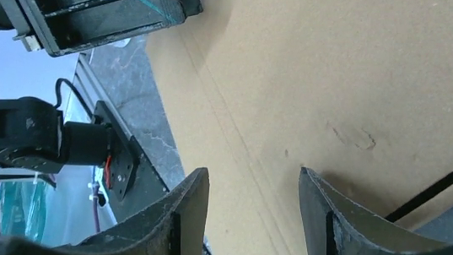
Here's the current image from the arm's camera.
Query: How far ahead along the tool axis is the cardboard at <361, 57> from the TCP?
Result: 1.2in or so.
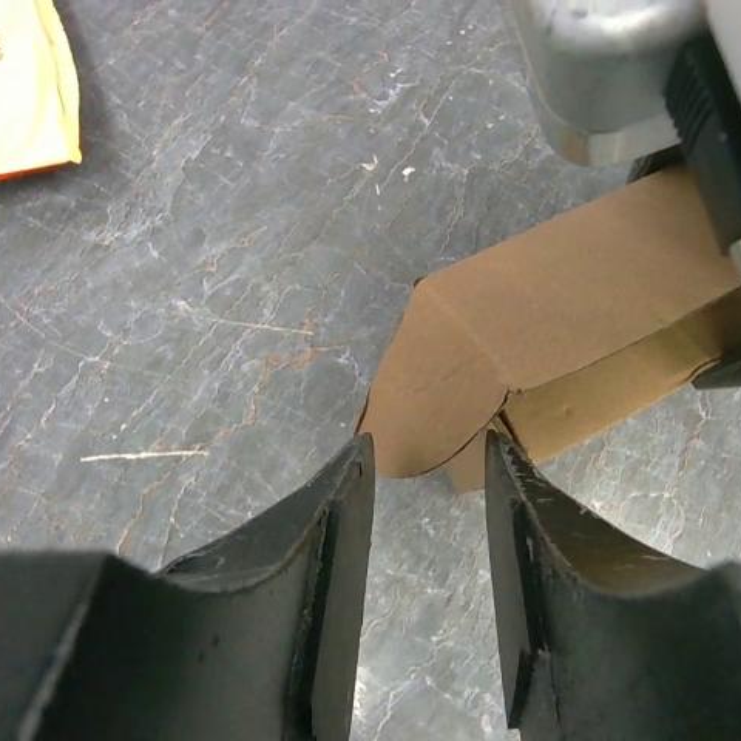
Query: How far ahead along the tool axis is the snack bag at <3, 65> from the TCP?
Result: 11.4in or so.
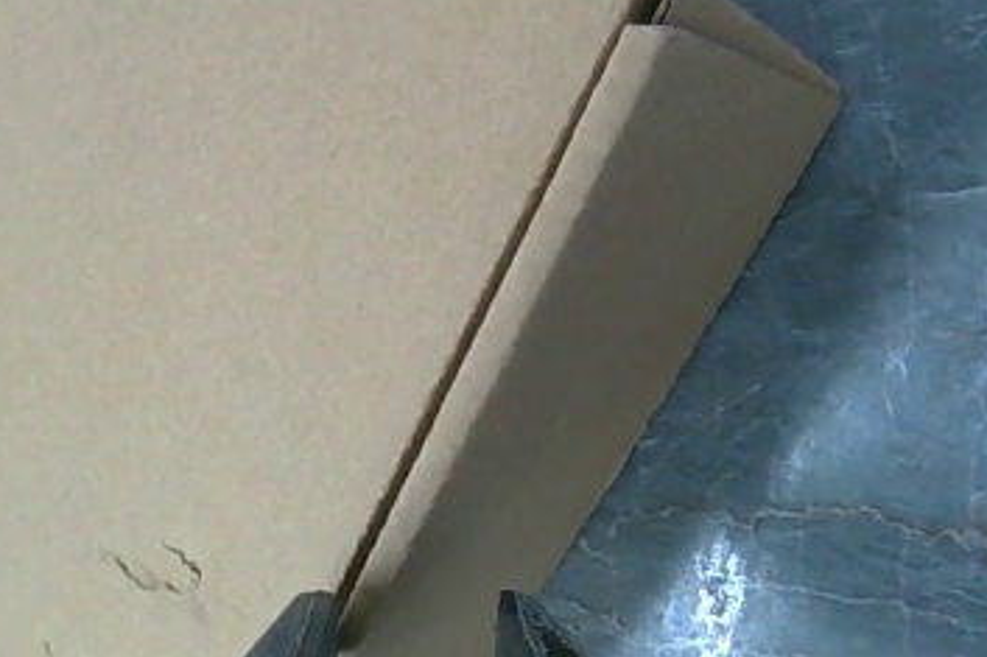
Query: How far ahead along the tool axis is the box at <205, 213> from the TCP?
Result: 2.1in or so.
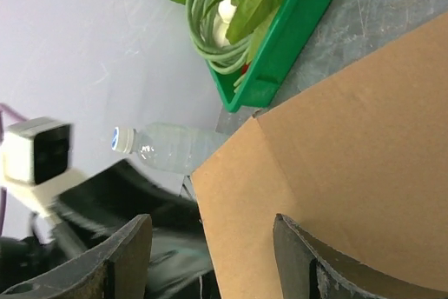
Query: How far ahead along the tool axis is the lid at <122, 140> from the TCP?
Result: 8.8in or so.
